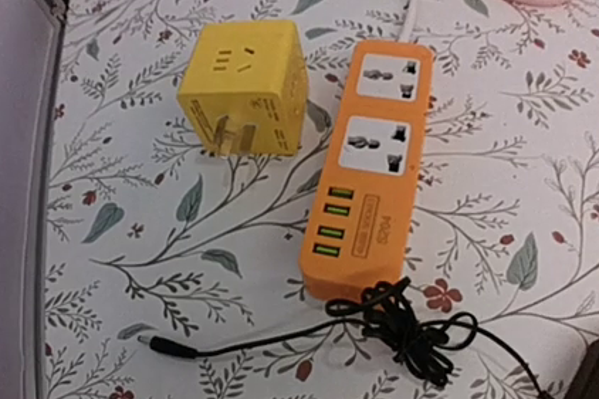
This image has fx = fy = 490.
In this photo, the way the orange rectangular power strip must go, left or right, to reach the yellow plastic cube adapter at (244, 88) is left.
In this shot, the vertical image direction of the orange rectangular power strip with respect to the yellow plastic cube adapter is down.
